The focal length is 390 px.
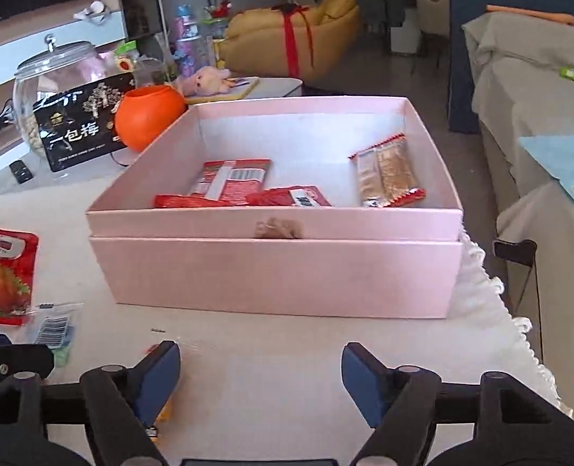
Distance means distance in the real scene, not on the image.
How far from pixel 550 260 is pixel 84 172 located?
34.11 inches

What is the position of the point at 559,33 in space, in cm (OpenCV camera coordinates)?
(113.4, -83.0, 120.6)

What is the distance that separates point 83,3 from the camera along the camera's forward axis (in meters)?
1.903

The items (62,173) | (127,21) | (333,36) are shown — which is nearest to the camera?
(62,173)

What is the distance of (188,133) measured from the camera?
336mm

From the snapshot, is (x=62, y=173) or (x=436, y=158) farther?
(x=62, y=173)

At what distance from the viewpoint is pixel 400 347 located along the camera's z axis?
18.9 centimetres

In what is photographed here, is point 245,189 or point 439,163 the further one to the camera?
point 245,189

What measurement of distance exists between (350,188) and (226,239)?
0.162 m

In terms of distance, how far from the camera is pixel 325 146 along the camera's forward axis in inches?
14.15

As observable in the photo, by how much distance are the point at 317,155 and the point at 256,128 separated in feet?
0.201

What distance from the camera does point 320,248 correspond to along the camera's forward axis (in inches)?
7.31

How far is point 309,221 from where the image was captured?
0.182 metres

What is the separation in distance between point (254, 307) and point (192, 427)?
0.075 metres

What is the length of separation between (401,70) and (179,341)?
131.84 inches

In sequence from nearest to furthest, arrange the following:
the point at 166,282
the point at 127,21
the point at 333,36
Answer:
1. the point at 166,282
2. the point at 333,36
3. the point at 127,21

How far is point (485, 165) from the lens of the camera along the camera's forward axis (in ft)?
5.024

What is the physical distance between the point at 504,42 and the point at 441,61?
2.118 meters

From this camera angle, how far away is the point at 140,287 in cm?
21.8

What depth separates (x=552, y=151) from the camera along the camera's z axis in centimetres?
62.3

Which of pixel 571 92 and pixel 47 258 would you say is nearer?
pixel 47 258

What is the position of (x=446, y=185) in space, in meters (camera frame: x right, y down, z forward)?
(0.084, -0.025, 0.198)

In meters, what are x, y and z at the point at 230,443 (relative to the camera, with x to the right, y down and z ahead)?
(-0.023, 0.089, 0.152)
